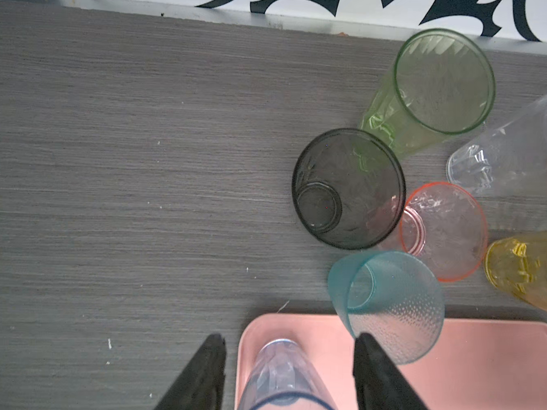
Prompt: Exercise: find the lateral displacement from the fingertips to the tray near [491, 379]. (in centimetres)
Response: Measured sideways from the fingers, the position of the tray near [491, 379] is 23.9 cm right.

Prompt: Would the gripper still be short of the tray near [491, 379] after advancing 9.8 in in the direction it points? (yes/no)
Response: no

